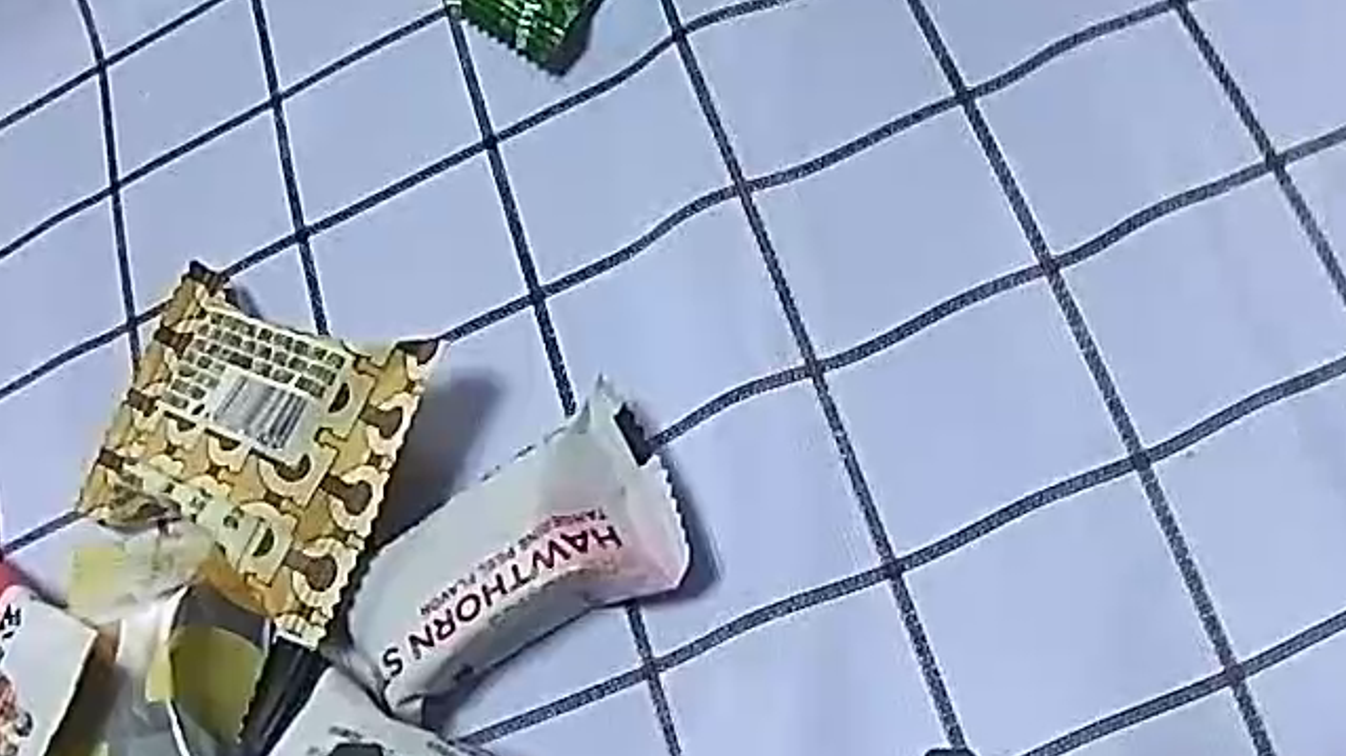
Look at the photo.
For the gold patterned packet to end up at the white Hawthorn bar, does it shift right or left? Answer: Right
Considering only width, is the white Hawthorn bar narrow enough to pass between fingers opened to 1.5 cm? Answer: No
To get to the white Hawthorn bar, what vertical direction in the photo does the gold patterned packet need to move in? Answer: Down
